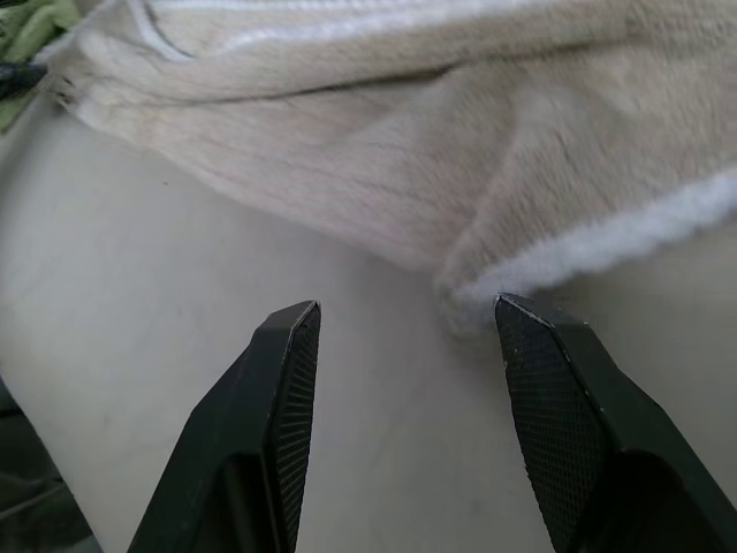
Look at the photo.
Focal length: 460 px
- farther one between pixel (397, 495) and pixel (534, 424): Pixel (397, 495).
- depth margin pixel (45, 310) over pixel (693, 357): 150 mm.
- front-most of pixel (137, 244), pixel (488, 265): Pixel (488, 265).
